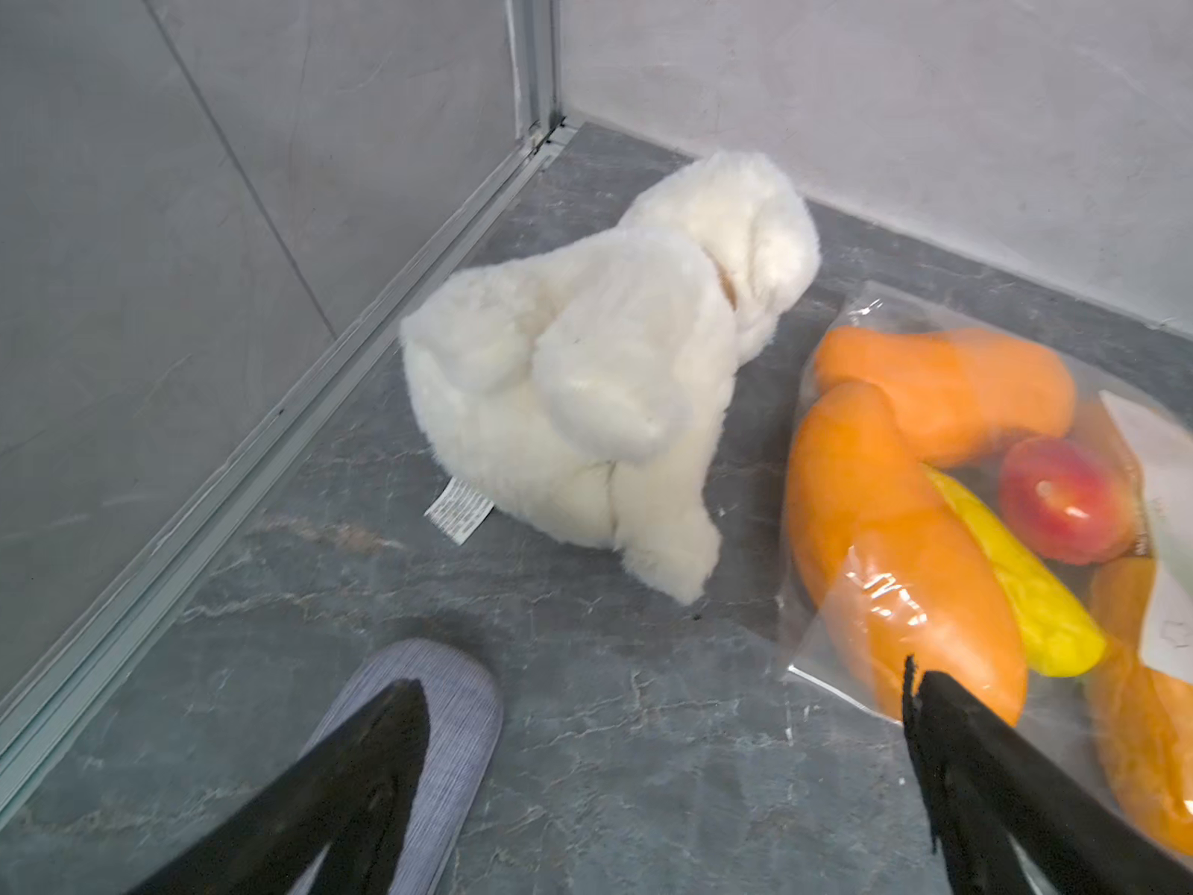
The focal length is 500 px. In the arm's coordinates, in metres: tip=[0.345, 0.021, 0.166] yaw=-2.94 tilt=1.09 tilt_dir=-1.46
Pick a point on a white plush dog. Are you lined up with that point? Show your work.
White plush dog: pixel (597, 388)
Going straight down, the gripper lands at: (615, 762)
Offset right in the image ≈ -0.020 m
Offset up in the image ≈ 0.086 m
Image right, in the arm's axes = (cos(yaw), sin(yaw)) = (cos(-2.94), sin(-2.94)) = (-0.980, -0.200)
Image up, in the arm's axes = (-sin(yaw), cos(yaw)) = (0.200, -0.980)
Move = offset right * image right + offset up * image up = -0.020 * (-0.980, -0.200) + 0.086 * (0.200, -0.980) = (0.037, -0.080) m
Target = tip + move = (0.345, 0.021) + (0.037, -0.080) = (0.382, -0.059) m
Distance to move = sqrt(0.037^2 + (-0.080)^2) = 0.088 m
Lined up (within 0.02 m)? 0.088 >= 0.02, so no
